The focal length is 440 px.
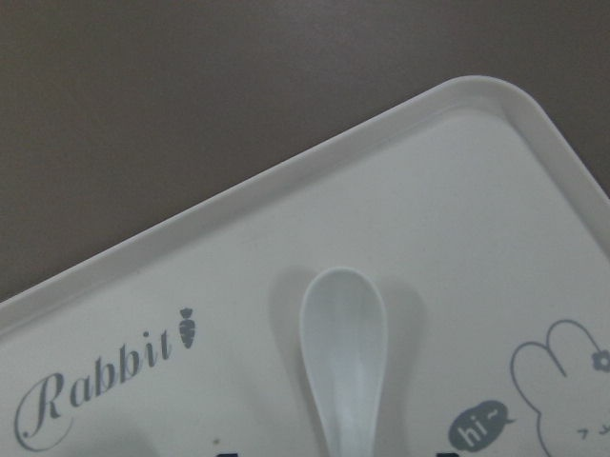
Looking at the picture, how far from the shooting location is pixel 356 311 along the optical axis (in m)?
0.194

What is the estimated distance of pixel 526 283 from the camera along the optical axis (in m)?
0.201

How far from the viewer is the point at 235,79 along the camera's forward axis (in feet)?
0.744

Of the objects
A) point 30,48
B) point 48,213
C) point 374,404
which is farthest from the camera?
point 30,48

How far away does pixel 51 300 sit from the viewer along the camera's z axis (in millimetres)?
194

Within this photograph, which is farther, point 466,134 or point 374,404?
point 466,134

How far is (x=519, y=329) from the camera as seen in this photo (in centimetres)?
19.6

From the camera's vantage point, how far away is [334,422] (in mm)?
181

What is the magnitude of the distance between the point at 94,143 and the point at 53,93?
3.6 centimetres

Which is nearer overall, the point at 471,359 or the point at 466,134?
the point at 471,359

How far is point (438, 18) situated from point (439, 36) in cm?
1.1

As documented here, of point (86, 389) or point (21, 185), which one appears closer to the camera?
point (86, 389)

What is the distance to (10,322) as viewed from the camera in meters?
0.192

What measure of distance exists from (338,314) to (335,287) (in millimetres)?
12

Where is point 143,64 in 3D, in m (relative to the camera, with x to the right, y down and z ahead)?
(-0.084, -0.086, 0.229)

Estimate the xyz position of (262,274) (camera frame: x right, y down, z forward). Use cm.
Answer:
(-1.9, 2.0, 20.1)

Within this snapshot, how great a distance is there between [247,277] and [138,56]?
0.130m

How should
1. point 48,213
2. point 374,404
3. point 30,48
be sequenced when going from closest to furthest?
point 374,404 → point 48,213 → point 30,48

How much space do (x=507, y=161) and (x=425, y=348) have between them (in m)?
0.100

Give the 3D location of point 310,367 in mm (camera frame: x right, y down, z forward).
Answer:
(2, 57, 187)

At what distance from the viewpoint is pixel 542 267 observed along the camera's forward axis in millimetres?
203

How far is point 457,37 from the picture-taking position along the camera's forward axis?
234 mm

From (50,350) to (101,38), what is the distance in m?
0.159
